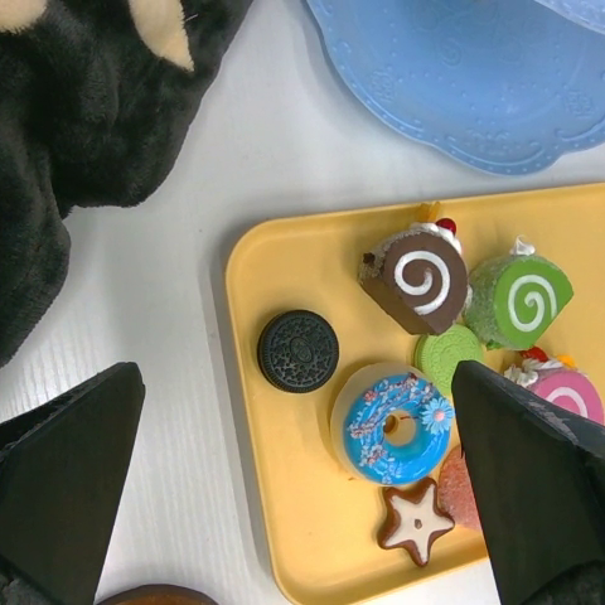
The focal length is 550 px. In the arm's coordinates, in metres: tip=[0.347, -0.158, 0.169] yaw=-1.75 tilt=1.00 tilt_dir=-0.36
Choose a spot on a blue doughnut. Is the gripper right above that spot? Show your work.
Blue doughnut: at (393, 465)
Where the gripper would land: (222, 363)
Offset right in the picture ≈ 0.089 m
Offset up in the picture ≈ -0.056 m
Picture right, in the arm's axes = (cos(yaw), sin(yaw)) = (cos(-1.75), sin(-1.75)) = (-0.178, -0.984)
Picture up, in the arm's axes = (-sin(yaw), cos(yaw)) = (0.984, -0.178)
Move = offset right * picture right + offset up * picture up = 0.089 * (-0.178, -0.984) + (-0.056) * (0.984, -0.178) = (-0.071, -0.078) m
Target = tip + move = (0.347, -0.158) + (-0.071, -0.078) = (0.276, -0.236) m
Length of the move = sqrt((-0.071)^2 + (-0.078)^2) = 0.105 m
Lined up (within 0.02 m)? 0.105 >= 0.02, so no
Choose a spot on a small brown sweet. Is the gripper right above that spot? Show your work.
Small brown sweet: at (415, 523)
Where the gripper would land: (222, 363)
Offset right in the picture ≈ 0.114 m
Offset up in the picture ≈ -0.095 m
Picture right, in the arm's axes = (cos(yaw), sin(yaw)) = (cos(-1.75), sin(-1.75)) = (-0.178, -0.984)
Picture up, in the arm's axes = (-sin(yaw), cos(yaw)) = (0.984, -0.178)
Move = offset right * picture right + offset up * picture up = 0.114 * (-0.178, -0.984) + (-0.095) * (0.984, -0.178) = (-0.114, -0.095) m
Target = tip + move = (0.347, -0.158) + (-0.114, -0.095) = (0.233, -0.253) m
Length of the move = sqrt((-0.114)^2 + (-0.095)^2) = 0.148 m
Lined up (within 0.02 m)? 0.148 >= 0.02, so no
